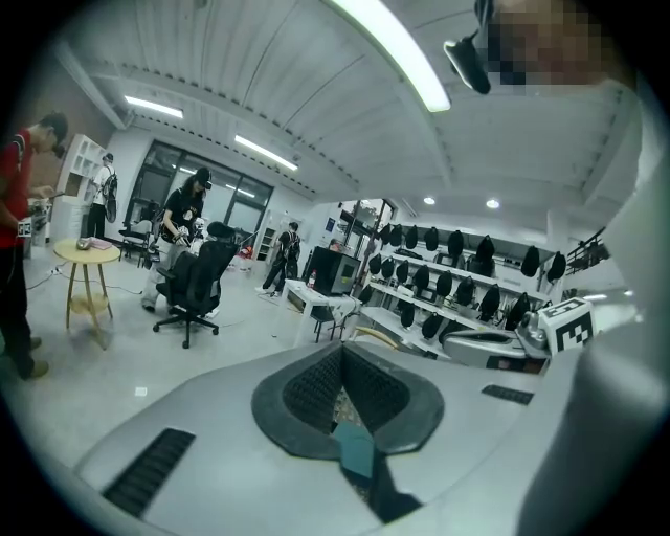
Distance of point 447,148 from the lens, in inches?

55.2in

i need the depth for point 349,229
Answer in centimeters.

588.5cm

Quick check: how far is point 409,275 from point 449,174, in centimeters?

152.5cm

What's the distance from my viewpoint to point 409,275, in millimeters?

1717mm

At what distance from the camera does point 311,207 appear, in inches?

182.3in

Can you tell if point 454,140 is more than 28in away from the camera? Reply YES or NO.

YES

